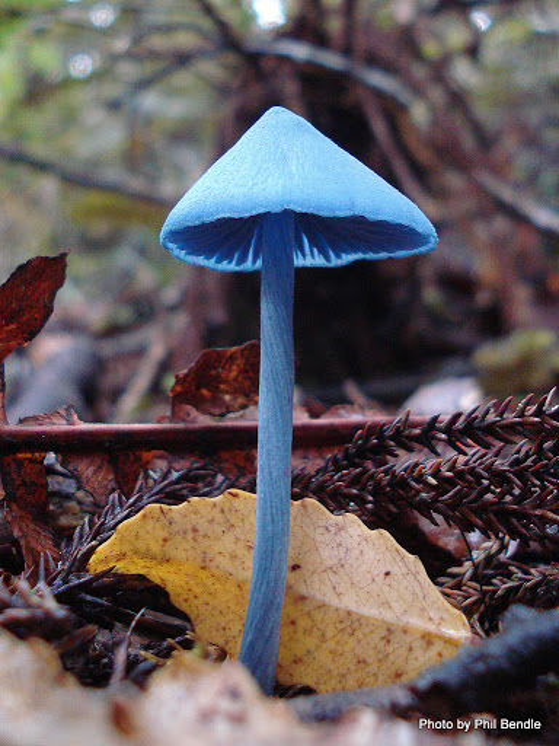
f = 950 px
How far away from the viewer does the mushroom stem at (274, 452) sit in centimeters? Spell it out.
ten centimetres
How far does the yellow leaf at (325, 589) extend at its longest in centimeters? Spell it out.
four centimetres
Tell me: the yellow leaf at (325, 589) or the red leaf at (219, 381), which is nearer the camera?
the yellow leaf
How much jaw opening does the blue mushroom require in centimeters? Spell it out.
three centimetres
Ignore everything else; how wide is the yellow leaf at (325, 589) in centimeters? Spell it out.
two centimetres
